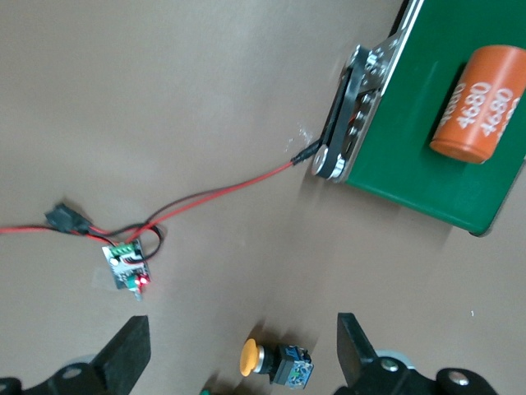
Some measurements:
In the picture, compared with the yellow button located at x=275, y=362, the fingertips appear higher.
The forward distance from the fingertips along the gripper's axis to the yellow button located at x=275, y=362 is 180 millimeters.
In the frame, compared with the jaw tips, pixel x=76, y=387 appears lower.
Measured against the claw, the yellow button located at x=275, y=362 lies right.
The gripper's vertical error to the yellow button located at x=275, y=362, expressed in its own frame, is 135 millimeters down.
